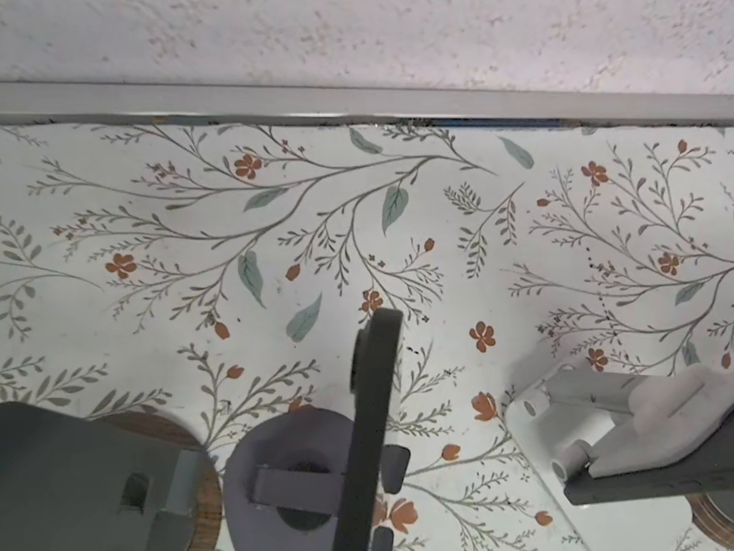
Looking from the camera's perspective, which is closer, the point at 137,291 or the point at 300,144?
the point at 137,291

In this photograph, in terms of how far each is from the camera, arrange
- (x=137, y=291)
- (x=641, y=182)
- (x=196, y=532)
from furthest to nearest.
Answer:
1. (x=641, y=182)
2. (x=137, y=291)
3. (x=196, y=532)

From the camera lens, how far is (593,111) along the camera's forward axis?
0.424 m

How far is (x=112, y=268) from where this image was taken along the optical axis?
0.313 meters

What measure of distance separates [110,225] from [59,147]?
0.057 metres

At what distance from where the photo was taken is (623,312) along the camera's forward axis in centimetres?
35.6

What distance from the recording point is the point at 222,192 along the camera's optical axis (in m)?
0.339

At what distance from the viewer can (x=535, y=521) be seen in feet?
0.987

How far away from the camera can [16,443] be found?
16.5 centimetres

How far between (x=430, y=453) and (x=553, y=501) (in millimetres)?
75

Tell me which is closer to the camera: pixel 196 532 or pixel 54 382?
pixel 196 532

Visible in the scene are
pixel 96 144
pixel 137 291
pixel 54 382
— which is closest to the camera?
pixel 54 382

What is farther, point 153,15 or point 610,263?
point 610,263

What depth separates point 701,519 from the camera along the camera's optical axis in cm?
31.2

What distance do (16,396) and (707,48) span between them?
0.512m

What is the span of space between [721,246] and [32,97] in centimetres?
46.8

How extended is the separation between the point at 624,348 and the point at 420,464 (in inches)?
5.97

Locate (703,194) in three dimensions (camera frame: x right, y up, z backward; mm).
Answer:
(244, 54, -400)

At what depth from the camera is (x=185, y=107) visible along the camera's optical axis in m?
0.367

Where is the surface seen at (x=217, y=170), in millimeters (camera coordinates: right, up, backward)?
(-92, 59, -344)

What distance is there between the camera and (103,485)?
0.197 meters

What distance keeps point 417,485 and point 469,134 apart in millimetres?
220

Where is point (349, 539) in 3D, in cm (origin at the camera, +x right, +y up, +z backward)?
(-0.4, -5.2, -11.4)
